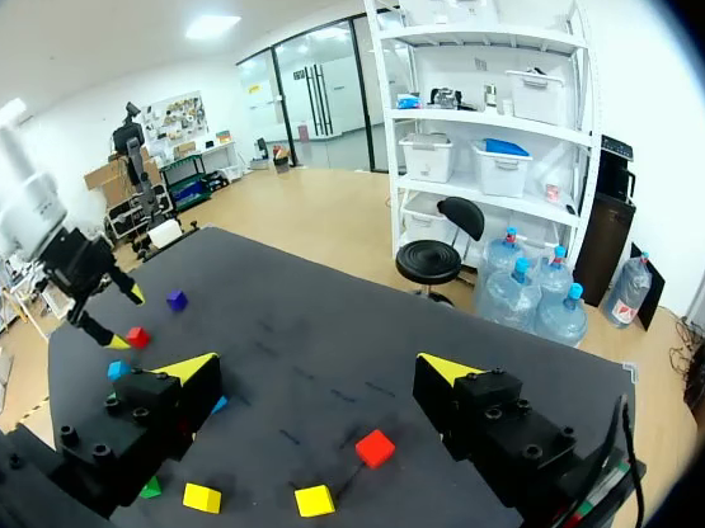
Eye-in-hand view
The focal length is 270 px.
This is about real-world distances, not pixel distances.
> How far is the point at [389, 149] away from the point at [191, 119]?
About 359 cm.
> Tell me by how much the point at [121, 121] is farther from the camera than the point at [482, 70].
About 114 cm.
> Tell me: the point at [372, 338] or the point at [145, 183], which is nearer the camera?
The point at [372, 338].
